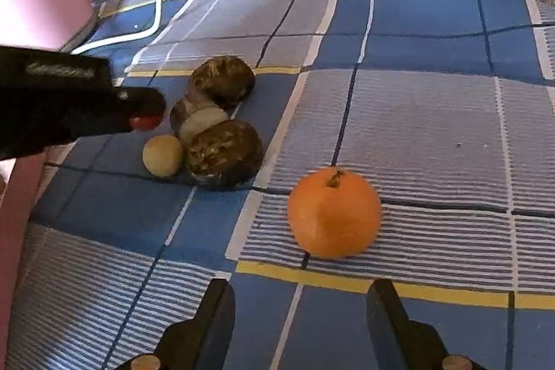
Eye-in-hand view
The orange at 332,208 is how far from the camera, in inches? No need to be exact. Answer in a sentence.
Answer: The estimated depth of the orange at 332,208 from the camera is 6in.
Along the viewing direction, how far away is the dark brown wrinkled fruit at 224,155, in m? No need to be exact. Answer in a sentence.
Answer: The distance from the camera to the dark brown wrinkled fruit at 224,155 is 0.21m.
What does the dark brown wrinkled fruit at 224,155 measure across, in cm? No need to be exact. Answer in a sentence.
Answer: Width-wise, the dark brown wrinkled fruit at 224,155 comes in at 4cm.
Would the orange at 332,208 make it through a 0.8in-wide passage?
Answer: No
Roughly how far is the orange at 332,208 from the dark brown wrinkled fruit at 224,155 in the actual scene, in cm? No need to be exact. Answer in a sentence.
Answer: The actual distance between the orange at 332,208 and the dark brown wrinkled fruit at 224,155 is close to 8cm.
